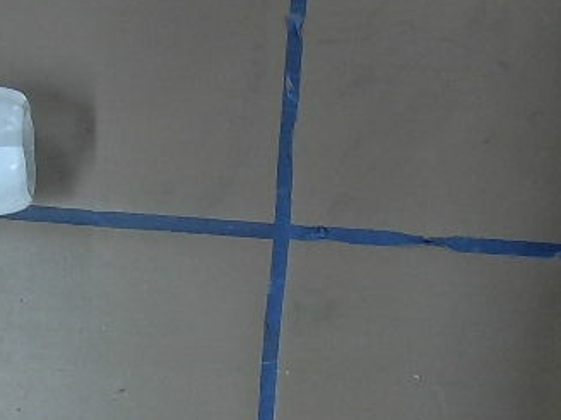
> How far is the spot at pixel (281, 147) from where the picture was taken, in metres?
about 0.501 m
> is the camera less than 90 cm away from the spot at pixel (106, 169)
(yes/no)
yes
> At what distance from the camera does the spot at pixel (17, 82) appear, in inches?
about 19.5 in
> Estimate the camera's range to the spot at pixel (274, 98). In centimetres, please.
about 50.1 cm
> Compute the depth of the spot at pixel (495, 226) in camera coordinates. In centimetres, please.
about 50.6 cm
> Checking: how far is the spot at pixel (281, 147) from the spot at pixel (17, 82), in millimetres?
about 169 mm
